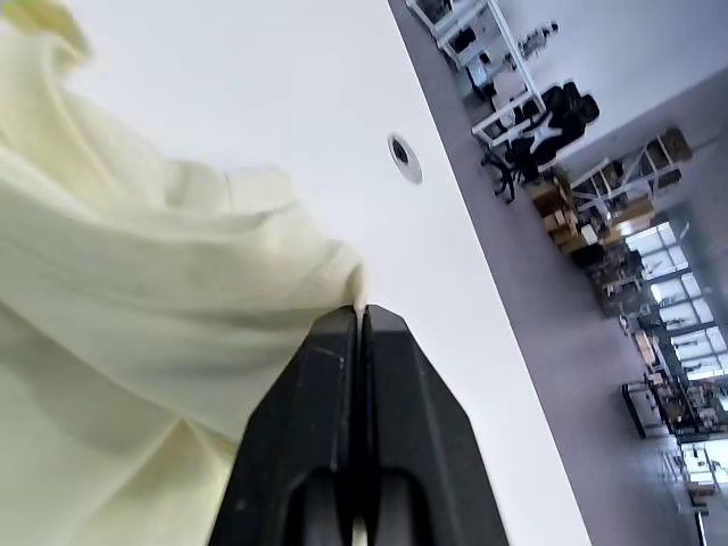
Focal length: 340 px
Q: How far into the scene is the surface at (50,107), counting from the camera? Use a full sentence.
A: From where the picture was taken, the surface at (50,107) is about 14.4 cm away.
Q: How far into the scene is the surface at (251,314), counting from the camera? Use a full sentence.
A: From where the picture was taken, the surface at (251,314) is about 10.0 cm away.
Q: How far into the scene is the surface at (150,496), counting from the camera? Use a full sentence.
A: From where the picture was taken, the surface at (150,496) is about 12.4 cm away.
Q: How far into the scene is the surface at (421,367), counting from the camera? Use a full sentence.
A: From where the picture was taken, the surface at (421,367) is about 6.8 cm away.
